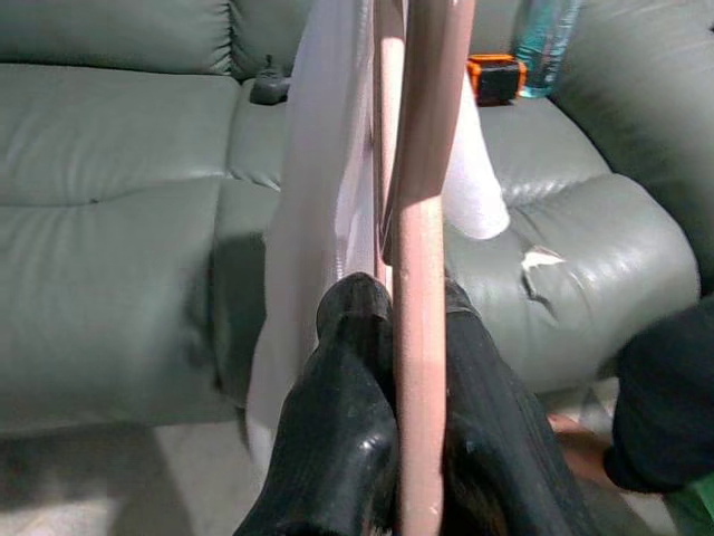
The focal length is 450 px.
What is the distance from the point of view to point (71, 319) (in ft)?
1.401

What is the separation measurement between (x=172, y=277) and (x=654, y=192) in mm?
626

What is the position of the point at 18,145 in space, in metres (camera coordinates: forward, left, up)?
(0.558, 0.421, 0.145)

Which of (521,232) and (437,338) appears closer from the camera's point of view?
(437,338)

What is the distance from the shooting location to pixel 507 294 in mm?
525

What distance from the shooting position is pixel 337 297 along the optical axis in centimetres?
8.6

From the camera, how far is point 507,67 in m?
0.749

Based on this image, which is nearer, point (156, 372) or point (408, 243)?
point (408, 243)

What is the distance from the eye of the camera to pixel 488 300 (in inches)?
20.51

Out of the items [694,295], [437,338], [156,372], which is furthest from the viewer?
[694,295]

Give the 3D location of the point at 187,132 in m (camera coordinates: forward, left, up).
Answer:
(0.626, 0.237, 0.181)

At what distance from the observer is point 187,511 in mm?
713

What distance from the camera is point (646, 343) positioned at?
549 mm

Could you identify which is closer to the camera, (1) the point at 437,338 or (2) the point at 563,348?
(1) the point at 437,338

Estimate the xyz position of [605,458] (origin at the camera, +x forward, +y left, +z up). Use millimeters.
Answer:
(790, -429, -341)

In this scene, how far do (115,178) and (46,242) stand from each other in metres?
0.119

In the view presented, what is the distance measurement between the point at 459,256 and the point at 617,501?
58.4 centimetres

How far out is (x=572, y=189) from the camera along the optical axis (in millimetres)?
658

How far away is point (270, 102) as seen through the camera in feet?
2.276

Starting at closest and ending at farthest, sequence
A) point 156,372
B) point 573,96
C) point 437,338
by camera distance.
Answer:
point 437,338, point 156,372, point 573,96

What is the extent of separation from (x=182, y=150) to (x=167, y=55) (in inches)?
9.96

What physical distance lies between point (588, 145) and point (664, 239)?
22.5cm

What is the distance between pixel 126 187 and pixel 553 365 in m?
0.564
